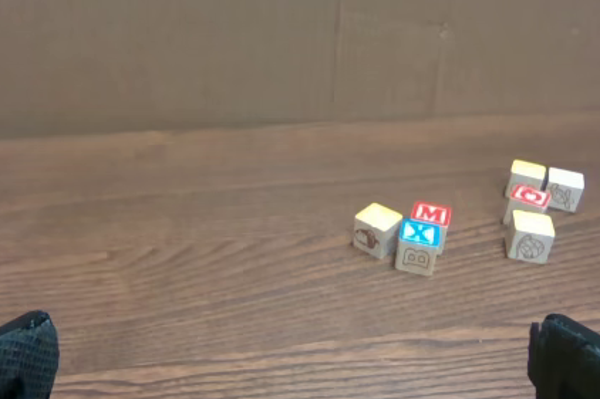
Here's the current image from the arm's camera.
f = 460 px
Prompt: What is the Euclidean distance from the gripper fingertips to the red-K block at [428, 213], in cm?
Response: Close to 31.9 cm.

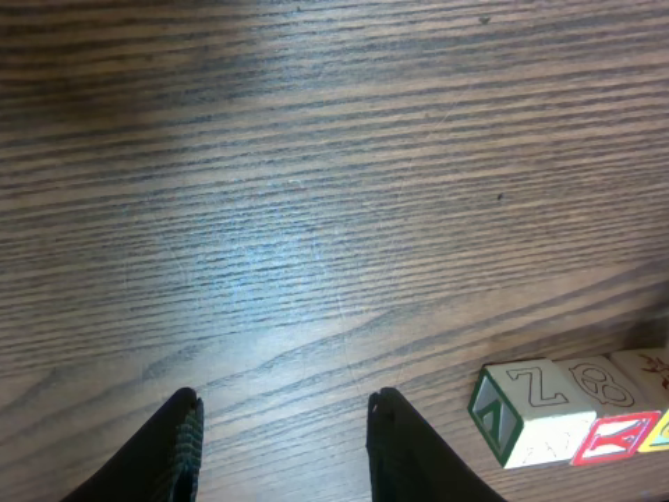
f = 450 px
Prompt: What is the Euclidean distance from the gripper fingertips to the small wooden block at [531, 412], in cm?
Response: Close to 12.4 cm.

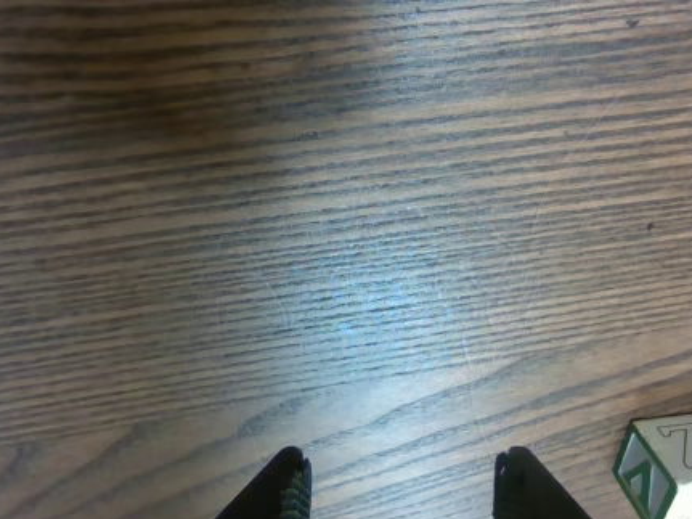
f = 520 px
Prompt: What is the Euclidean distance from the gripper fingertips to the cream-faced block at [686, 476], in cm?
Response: Close to 12.3 cm.

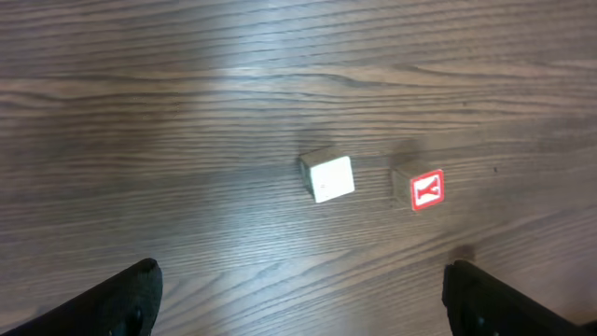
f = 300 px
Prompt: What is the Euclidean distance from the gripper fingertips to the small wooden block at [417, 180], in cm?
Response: Close to 17.5 cm.

